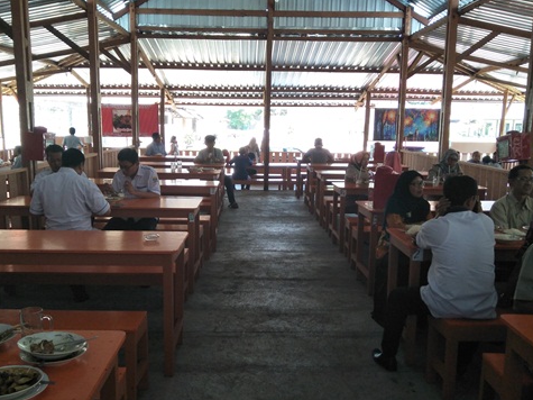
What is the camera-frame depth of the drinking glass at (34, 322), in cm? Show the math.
Edge pixels: (19, 320), (53, 320)
Real size parallel to the image plane ~ 12.9 cm
Size in the image = 53 - 19 = 34 px
Focal length ~ 530 px
Distance from the camera = focal length * real size / size in the image = 530 * 12.9 / 34 = 201.1 cm
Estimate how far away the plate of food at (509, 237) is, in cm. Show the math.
Edge pixels: (494, 236), (524, 236)
Real size parallel to the image plane ~ 20.6 cm
Size in the image = 524 - 494 = 30 px
Distance from the camera = focal length * real size / size in the image = 530 * 20.6 / 30 = 363.9 cm
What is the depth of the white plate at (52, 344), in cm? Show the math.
Edge pixels: (17, 345), (87, 345)
Real size parallel to the image plane ~ 25.0 cm
Size in the image = 87 - 17 = 70 px
Distance from the camera = focal length * real size / size in the image = 530 * 25.0 / 70 = 189.3 cm
